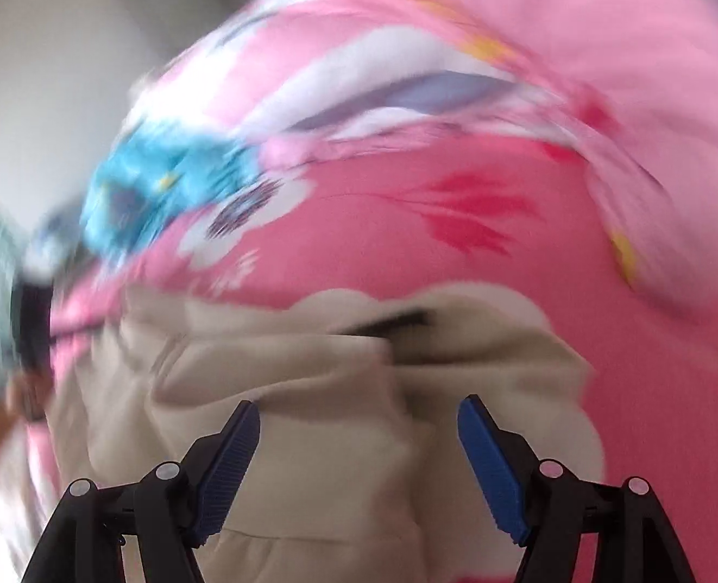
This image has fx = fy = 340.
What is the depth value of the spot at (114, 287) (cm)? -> 51.7 cm
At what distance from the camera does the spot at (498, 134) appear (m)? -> 0.323 m
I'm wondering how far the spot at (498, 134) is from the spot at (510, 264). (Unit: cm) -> 19.7 cm
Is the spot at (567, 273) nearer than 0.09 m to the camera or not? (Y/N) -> N
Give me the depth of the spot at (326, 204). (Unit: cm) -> 36.7 cm
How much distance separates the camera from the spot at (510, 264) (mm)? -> 219 mm
